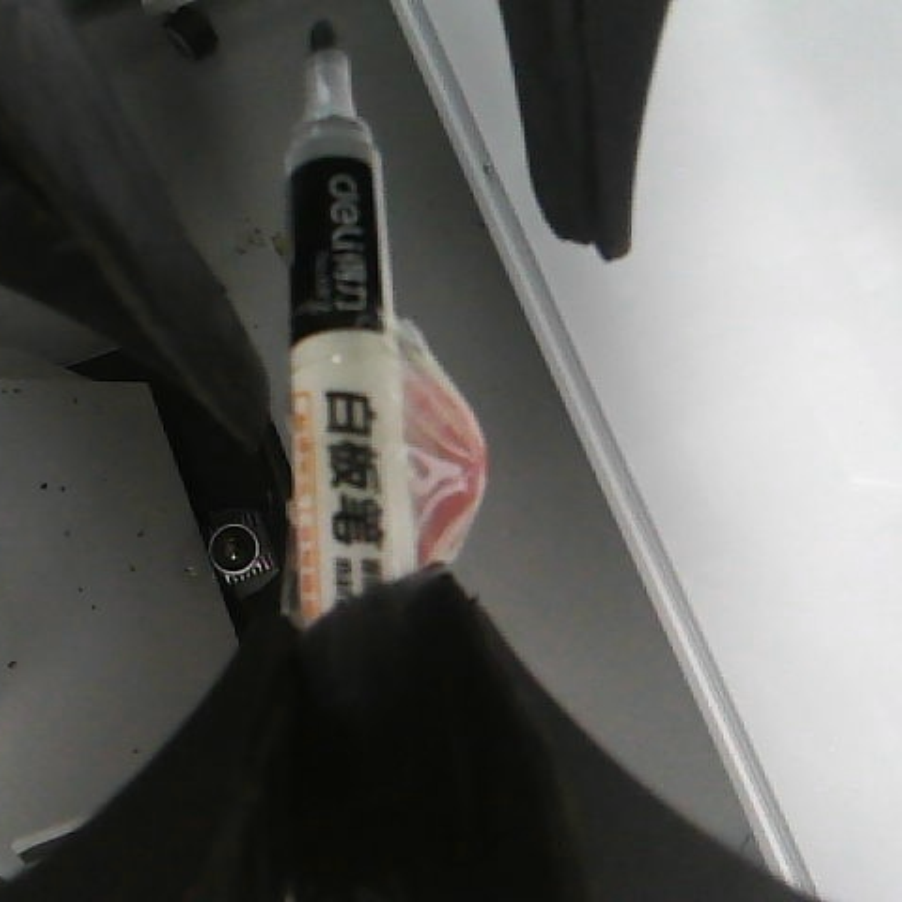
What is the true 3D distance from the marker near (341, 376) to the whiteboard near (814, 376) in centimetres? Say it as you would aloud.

twenty-six centimetres

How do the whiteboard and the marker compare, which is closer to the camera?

the marker

